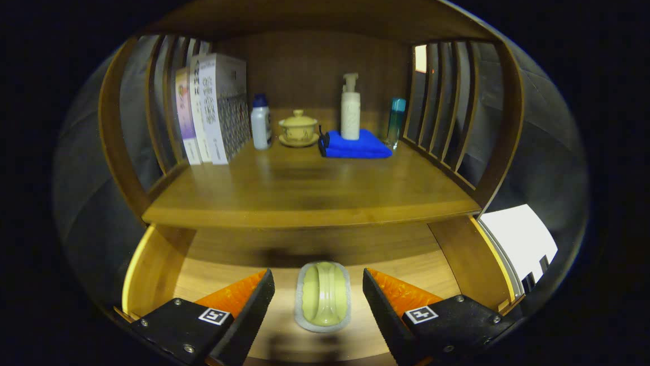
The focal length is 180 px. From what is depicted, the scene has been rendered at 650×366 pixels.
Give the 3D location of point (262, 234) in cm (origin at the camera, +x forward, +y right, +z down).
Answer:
(29.8, -11.0, 10.2)

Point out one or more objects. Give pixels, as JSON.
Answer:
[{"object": "pale scrubber", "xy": [323, 296]}]

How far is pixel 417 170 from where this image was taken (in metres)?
0.319

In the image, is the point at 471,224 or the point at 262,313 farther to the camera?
the point at 471,224

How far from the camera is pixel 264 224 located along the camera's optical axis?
7.32 inches

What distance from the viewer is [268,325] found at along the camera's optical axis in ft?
0.532

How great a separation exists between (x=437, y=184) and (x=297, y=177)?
237 mm

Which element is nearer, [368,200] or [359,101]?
[368,200]

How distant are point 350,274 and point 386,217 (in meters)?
0.122

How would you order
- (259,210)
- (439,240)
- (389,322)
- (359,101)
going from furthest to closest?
(359,101) → (439,240) → (259,210) → (389,322)

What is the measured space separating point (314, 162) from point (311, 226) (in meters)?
0.164

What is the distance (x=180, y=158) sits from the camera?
0.276 m

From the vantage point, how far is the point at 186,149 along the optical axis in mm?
286

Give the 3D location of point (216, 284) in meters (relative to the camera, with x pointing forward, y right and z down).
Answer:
(0.203, -0.166, 0.175)

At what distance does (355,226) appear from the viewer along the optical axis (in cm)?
19.4

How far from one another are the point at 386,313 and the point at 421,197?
0.210 m

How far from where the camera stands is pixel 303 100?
16.65 inches

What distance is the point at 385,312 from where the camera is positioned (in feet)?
0.245
